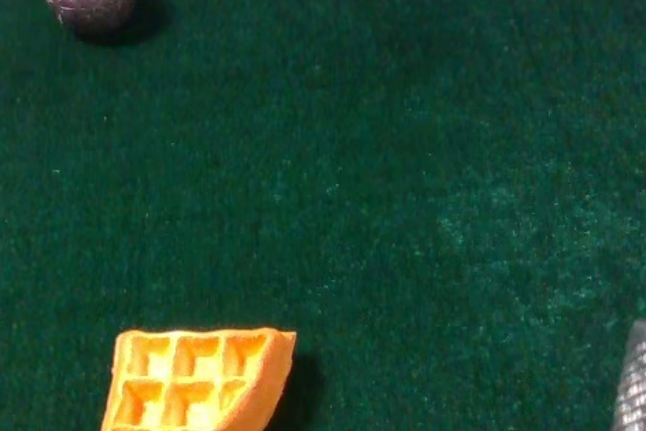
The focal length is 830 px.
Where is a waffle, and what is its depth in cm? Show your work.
Position in the image: (194, 395)
Endpoints: (104, 415), (272, 415)
Apparent span = 272 − 104 = 168 px
Actual span ≈ 7.4 cm
Distance = focal length × actual span / apparent span = 830 × 7.4 / 168 = 36.6 cm
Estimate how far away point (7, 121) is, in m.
0.532
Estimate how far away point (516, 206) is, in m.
0.462
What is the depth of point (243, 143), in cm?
50.6
